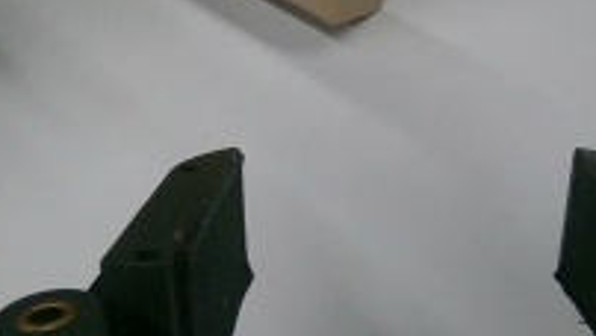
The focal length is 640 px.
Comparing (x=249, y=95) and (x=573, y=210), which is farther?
(x=249, y=95)

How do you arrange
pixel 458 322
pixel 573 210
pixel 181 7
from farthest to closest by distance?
pixel 181 7 > pixel 458 322 > pixel 573 210

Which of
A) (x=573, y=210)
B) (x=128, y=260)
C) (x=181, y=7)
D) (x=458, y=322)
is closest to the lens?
(x=128, y=260)

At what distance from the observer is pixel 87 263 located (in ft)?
0.567

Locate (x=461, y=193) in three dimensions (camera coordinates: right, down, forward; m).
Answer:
(0.043, 0.007, 0.166)

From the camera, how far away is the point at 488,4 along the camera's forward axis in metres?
0.202

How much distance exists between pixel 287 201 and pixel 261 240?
0.013m

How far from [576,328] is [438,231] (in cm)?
4.0

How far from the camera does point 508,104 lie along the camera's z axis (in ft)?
0.587

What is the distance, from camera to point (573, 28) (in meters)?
0.190

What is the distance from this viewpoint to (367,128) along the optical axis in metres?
0.183

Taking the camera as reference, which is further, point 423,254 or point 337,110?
point 337,110

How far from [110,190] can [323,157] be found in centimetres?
6.1

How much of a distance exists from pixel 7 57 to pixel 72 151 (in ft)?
0.173

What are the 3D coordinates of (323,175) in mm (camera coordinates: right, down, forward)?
(7, 2, 176)

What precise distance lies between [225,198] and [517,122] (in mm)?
112

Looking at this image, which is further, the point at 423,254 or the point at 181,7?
the point at 181,7

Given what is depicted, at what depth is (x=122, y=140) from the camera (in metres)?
0.195

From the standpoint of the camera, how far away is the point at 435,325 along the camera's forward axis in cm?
14.7

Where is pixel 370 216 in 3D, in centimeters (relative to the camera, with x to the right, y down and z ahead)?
(1.9, 1.3, 16.6)

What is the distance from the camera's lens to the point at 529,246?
15.4 cm

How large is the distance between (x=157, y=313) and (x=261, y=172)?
0.357 ft

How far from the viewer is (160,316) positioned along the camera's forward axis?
7.3 cm
